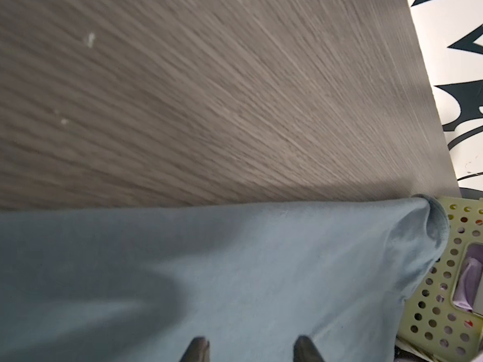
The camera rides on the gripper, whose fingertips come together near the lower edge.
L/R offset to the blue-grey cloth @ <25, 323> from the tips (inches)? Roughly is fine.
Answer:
It's 2 in to the left.
